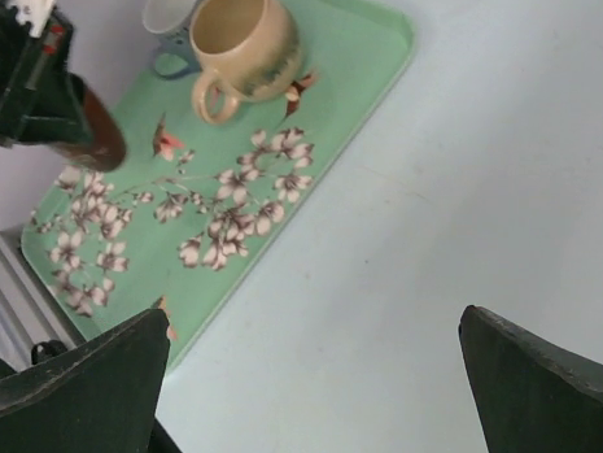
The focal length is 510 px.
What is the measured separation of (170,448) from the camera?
1.483 feet

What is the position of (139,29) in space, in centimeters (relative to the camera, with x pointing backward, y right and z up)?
(-66.8, -20.6, 25.1)

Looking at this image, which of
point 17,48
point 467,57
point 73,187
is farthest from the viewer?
point 73,187

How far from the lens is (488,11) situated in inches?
18.63

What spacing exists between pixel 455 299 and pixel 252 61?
0.912 ft

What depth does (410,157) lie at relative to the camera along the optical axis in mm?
453

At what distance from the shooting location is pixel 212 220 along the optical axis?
20.45 inches

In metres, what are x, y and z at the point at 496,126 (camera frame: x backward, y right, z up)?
(-0.428, 0.164, 0.084)

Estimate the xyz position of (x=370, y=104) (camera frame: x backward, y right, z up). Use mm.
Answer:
(-489, 66, 115)

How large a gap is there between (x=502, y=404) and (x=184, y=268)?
431mm

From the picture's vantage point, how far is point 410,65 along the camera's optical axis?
48.8 cm

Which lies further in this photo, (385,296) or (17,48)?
(385,296)

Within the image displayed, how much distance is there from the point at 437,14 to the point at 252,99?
0.20 meters

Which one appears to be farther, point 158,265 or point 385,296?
point 158,265

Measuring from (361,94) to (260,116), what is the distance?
0.11 m

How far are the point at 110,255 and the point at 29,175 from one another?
203 millimetres

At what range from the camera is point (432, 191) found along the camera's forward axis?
0.43 meters

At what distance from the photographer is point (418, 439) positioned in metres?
0.36

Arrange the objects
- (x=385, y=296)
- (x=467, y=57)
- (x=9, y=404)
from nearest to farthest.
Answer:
1. (x=9, y=404)
2. (x=385, y=296)
3. (x=467, y=57)

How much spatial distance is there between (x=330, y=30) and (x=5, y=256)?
0.48 meters

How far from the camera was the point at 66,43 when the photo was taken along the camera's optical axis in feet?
1.20

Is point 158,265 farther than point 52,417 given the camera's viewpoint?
Yes

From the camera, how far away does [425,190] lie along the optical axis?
435 mm
